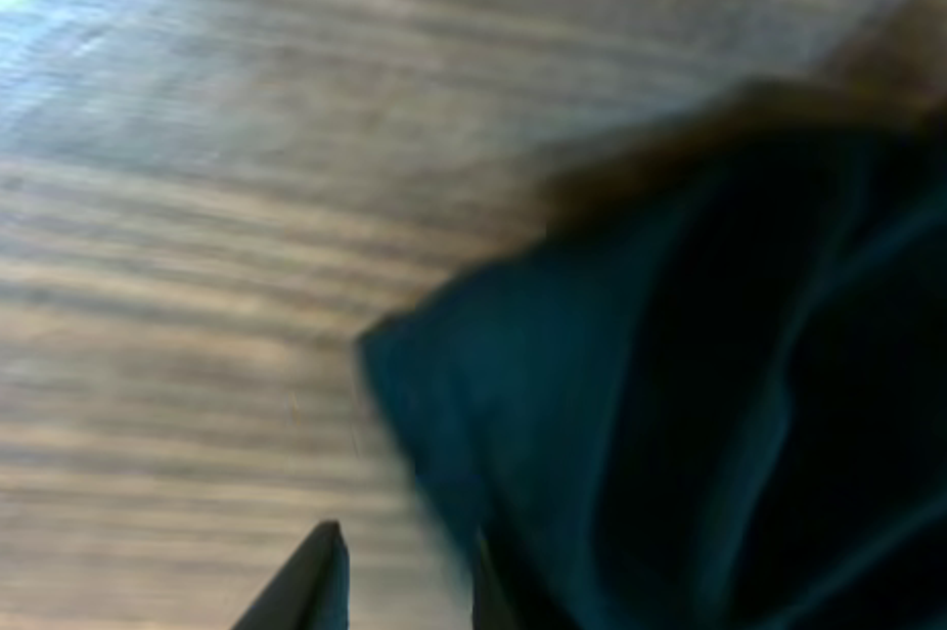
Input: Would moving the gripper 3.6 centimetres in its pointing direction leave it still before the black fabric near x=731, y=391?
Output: no
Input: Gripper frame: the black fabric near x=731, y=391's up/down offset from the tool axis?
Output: Offset is 1.2 centimetres up.
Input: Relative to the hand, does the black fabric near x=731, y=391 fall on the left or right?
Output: Looks like right.
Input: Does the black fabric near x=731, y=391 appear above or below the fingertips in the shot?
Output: In the shot, the black fabric near x=731, y=391 is above the fingertips.
